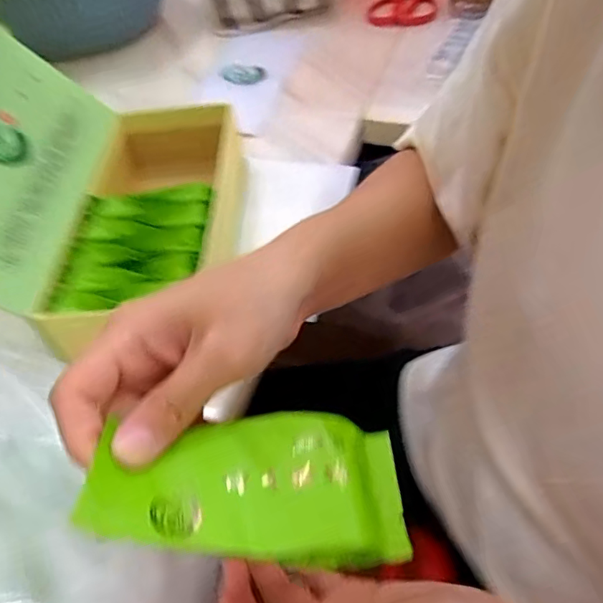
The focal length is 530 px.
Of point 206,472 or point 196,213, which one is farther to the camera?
point 196,213

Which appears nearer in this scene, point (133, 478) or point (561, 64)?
point (133, 478)

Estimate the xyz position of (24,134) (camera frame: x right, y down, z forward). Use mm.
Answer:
(-225, -135, 438)

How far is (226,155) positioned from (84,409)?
0.37m

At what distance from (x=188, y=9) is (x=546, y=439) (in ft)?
2.65

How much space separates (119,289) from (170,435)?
0.20m

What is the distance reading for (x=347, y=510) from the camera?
0.19m

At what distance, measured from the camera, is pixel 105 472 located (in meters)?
0.19

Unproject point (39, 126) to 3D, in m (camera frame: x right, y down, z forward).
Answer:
(-0.219, -0.146, 0.453)

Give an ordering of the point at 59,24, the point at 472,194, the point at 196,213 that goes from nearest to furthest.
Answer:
the point at 472,194
the point at 196,213
the point at 59,24

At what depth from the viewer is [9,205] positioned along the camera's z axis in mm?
394

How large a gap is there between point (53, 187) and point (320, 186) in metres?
0.24

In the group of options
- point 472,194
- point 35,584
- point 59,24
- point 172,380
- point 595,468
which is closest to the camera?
point 172,380

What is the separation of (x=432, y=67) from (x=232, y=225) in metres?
0.33

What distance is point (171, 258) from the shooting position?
0.39m

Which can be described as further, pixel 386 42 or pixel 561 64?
pixel 386 42

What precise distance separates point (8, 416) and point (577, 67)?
12.83 inches

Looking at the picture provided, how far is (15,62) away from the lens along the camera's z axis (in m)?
0.46

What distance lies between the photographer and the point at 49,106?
18.58 inches

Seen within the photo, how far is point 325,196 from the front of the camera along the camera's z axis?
21.05 inches

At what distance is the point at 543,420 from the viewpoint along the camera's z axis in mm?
311

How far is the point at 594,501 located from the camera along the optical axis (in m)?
0.29

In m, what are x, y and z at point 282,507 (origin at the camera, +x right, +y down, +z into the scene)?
(-0.007, 0.077, 0.195)
